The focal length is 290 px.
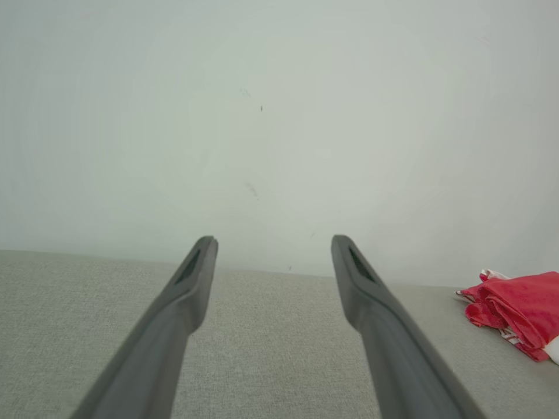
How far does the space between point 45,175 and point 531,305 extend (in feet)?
2.710

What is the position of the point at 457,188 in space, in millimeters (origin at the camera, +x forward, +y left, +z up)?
(735, -444, 53)

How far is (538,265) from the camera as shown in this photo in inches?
36.91

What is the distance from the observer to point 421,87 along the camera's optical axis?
60.6 cm

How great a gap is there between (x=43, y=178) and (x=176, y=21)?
360mm

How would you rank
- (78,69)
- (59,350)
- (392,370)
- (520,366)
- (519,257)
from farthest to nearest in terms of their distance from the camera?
(519,257) → (78,69) → (520,366) → (59,350) → (392,370)

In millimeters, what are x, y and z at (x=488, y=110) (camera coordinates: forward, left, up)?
(673, -486, 232)

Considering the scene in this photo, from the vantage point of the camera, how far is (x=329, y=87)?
21.87 inches

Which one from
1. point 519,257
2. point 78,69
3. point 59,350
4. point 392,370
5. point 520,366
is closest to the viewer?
point 392,370

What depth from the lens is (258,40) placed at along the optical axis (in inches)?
19.31

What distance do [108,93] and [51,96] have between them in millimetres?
90

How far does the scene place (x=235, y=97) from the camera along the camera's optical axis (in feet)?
1.688

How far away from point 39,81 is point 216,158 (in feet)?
1.021

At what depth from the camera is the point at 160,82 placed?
473mm

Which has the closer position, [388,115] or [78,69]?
[78,69]

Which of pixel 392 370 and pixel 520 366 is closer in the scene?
pixel 392 370

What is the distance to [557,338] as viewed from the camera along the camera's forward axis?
41.1 centimetres

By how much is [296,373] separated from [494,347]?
0.971ft

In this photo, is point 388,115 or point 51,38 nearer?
point 51,38

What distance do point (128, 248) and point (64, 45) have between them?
1.222 feet

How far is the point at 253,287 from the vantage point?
38.0 centimetres

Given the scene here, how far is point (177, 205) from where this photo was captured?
1.838 feet

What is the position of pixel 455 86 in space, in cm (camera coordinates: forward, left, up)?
(62.6, -38.1, 26.9)
